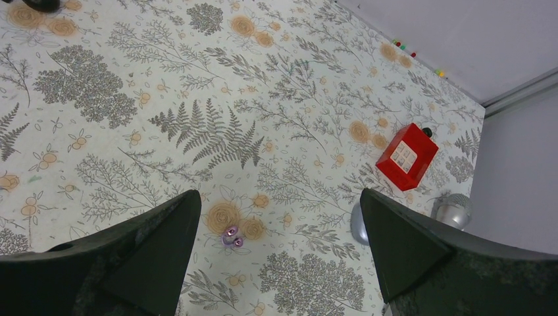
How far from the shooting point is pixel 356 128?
482 mm

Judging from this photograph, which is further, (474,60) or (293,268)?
(474,60)

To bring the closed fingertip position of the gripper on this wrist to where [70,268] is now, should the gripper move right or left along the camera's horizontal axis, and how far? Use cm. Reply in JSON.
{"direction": "left", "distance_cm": 4.4}

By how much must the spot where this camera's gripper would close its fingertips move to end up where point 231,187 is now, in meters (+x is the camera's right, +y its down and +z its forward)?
(-0.067, 0.017, 0.236)

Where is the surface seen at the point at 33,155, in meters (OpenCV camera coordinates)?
(-0.285, -0.006, 0.323)

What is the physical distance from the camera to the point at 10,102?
0.33 metres

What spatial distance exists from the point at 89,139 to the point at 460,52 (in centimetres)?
66.0

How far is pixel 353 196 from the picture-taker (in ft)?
1.45

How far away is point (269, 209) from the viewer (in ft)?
1.29

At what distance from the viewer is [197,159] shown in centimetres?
38.2

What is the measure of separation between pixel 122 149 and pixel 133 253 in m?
0.32

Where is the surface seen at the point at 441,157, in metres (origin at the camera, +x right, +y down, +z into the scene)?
(0.295, -0.007, 0.523)

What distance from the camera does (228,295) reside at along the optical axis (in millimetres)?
344

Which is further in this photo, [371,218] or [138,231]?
[371,218]

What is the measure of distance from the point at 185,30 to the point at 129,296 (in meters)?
0.44

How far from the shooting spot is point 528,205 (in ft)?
1.47

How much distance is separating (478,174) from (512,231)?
14.0 centimetres

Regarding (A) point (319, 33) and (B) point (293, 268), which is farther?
(A) point (319, 33)

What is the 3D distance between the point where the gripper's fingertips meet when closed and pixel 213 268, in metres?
0.24

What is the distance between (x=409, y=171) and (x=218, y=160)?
0.32 m

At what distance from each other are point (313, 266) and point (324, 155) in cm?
16.5

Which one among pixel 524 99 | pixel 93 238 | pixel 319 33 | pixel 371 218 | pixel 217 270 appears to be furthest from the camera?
pixel 524 99

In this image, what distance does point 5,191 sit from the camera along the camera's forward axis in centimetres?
30.6

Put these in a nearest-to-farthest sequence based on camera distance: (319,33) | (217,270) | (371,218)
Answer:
(371,218) → (217,270) → (319,33)

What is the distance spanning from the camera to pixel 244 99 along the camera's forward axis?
431 millimetres

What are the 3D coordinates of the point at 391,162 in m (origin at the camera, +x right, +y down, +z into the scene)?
(0.171, 0.003, 0.441)

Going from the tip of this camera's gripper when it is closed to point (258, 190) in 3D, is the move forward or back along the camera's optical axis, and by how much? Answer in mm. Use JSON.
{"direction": "forward", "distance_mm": 247}
